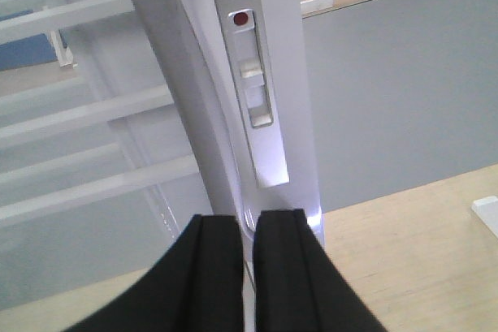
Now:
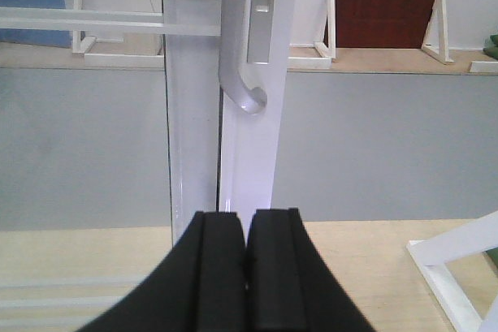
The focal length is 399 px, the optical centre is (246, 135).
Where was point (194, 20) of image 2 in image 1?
[164, 163]
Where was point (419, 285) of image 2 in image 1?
[497, 251]
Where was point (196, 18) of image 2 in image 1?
[165, 159]
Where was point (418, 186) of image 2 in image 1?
[466, 126]
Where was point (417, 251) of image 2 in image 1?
[485, 212]
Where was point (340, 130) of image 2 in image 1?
[363, 79]
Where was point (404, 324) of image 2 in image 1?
[491, 304]
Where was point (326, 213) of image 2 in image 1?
[373, 189]
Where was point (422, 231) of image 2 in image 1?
[484, 183]
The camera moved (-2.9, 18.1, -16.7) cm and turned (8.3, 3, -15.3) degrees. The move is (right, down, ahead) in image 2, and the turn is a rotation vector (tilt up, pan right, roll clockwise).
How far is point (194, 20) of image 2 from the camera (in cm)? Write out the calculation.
Match in image 1: (164, 163)
Lens distortion: small
With the camera's turn undone = (164, 163) rotated by (-8.3, -3, 15.3) degrees = (128, 196)
Parallax in y = 196 - 20 = 176 px
Pixels from centre = 196 - 135 = 61 px
Depth = (focal length × move down - pixels from centre × move ahead) / parallax = (399 × 18.1 - 61 × (-16.7)) / 176 = (7221.9 - (-1018.7)) / 176 = 8240.6 / 176 = 46.8 cm
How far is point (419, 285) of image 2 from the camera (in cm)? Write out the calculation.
Match in image 1: (497, 251)
Lens distortion: small
With the camera's turn undone = (497, 251) rotated by (-8.3, -3, 15.3) degrees = (436, 375)
Parallax in y = 375 - 285 = 90 px
Pixels from centre = 375 - 135 = 240 px
Depth = (focal length × move down - pixels from centre × move ahead) / parallax = (399 × 18.1 - 240 × (-16.7)) / 90 = (7221.9 - (-4008)) / 90 = 11229.9 / 90 = 124.8 cm
